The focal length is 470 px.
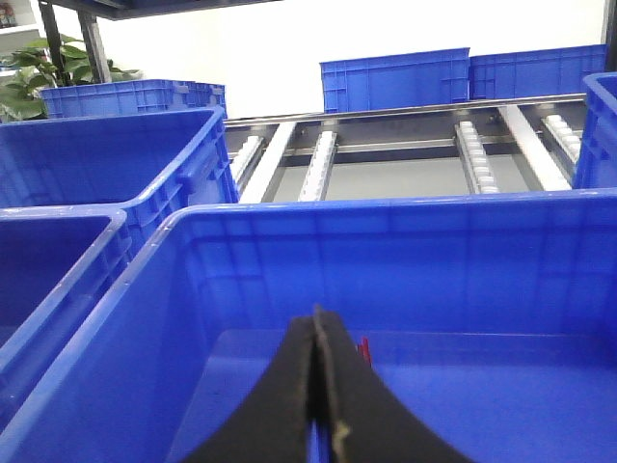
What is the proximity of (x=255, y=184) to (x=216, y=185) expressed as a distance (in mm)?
138

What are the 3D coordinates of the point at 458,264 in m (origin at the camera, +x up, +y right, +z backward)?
(-0.042, 0.146, -0.455)

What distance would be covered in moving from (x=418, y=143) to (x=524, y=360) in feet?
2.277

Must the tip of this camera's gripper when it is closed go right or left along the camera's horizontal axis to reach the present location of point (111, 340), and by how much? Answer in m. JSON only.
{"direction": "left", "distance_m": 0.147}

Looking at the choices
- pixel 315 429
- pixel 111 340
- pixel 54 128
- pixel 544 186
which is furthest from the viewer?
pixel 54 128

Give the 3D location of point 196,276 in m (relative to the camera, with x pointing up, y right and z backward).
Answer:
(-0.058, -0.113, -0.491)

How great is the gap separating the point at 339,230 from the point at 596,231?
0.223 m

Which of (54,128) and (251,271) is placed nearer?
(251,271)

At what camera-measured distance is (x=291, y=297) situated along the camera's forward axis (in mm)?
506

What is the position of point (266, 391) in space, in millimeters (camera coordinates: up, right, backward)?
(-29, -7, -80)

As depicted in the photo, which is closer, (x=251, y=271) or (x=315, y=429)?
(x=315, y=429)

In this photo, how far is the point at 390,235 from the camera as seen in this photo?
0.448 metres

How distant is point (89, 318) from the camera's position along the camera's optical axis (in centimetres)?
35.4

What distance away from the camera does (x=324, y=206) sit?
44.4 cm

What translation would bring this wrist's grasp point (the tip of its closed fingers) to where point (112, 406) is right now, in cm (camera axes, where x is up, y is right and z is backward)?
(-10.4, -14.4, -23.3)

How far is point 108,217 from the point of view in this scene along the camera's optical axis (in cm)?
48.6

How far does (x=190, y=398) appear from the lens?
0.470 meters

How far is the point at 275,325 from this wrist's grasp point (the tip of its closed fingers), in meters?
0.427

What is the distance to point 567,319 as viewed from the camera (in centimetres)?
47.0

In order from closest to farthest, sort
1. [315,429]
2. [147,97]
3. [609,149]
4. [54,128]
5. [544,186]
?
[315,429] < [609,149] < [544,186] < [54,128] < [147,97]

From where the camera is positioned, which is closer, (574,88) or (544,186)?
(544,186)

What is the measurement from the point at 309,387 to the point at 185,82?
182.0cm

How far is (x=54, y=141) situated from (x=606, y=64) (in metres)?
1.697

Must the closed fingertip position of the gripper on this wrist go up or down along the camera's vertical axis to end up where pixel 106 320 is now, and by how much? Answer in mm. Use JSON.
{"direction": "down", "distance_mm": 42}

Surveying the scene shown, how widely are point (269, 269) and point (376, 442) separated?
42.8cm

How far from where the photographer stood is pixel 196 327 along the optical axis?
0.493 m

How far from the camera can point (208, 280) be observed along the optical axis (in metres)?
0.507
